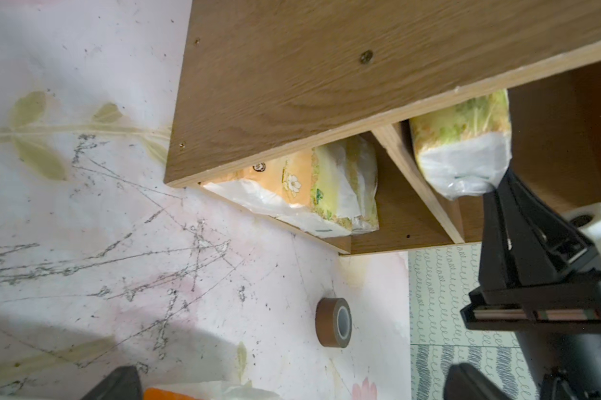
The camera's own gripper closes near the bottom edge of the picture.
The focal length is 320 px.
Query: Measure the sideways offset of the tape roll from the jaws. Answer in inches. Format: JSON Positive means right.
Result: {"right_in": 2}
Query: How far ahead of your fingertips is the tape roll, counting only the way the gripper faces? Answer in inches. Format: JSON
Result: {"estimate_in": 9}
